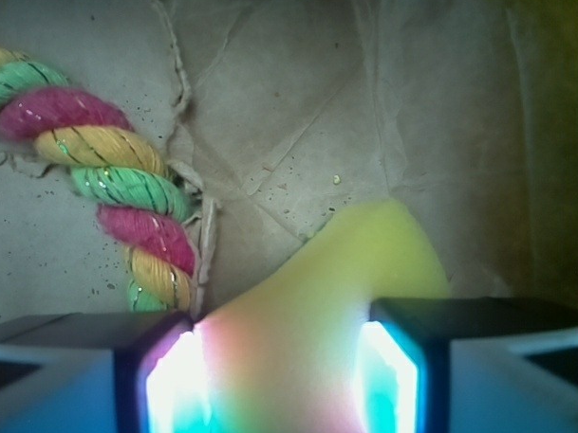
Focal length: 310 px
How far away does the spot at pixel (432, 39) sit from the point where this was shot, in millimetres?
around 84 millimetres
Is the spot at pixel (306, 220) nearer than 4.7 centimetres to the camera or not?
no
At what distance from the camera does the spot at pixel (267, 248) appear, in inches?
around 3.1 inches
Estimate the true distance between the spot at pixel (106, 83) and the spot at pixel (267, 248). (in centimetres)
around 5.7 centimetres
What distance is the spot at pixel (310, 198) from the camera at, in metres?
around 0.080 metres
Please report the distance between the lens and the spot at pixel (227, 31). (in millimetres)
around 78 millimetres
